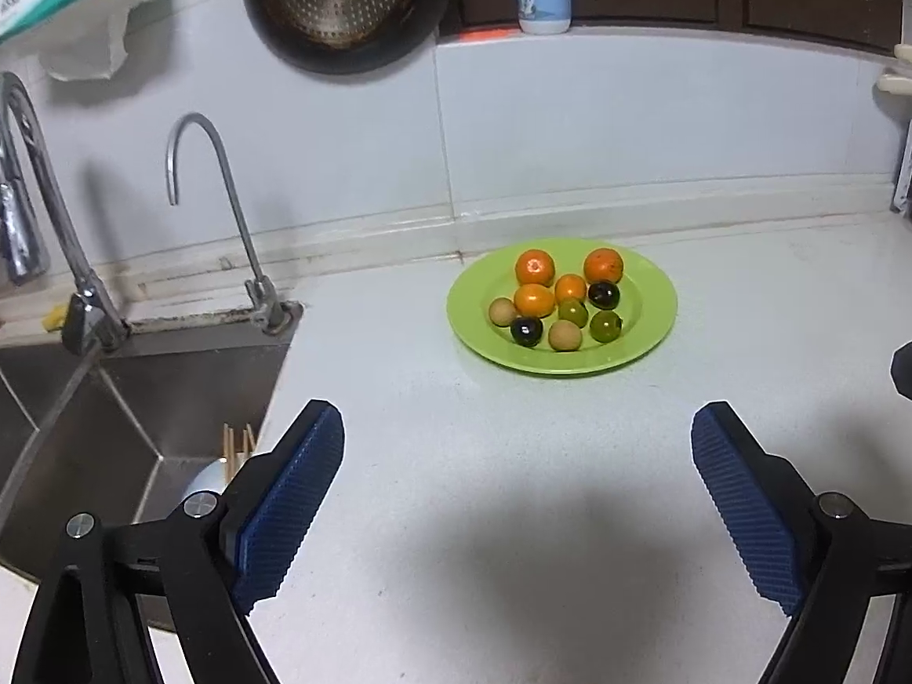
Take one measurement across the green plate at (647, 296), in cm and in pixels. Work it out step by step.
True span: about 21.6 cm
Opposite edges: (447, 306), (676, 306)
Span in pixels = 676 - 447 = 229 px
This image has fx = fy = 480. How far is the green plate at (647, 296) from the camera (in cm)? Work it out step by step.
Distance = focal length * true span / span in pixels = 480 * 21.6 / 229 = 45.3 cm
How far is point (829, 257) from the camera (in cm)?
52.5
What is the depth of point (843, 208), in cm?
61.9
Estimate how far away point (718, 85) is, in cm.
52.1
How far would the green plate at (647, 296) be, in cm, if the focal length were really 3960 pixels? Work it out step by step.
Distance = focal length * true span / span in pixels = 3960 * 21.6 / 229 = 373.5 cm
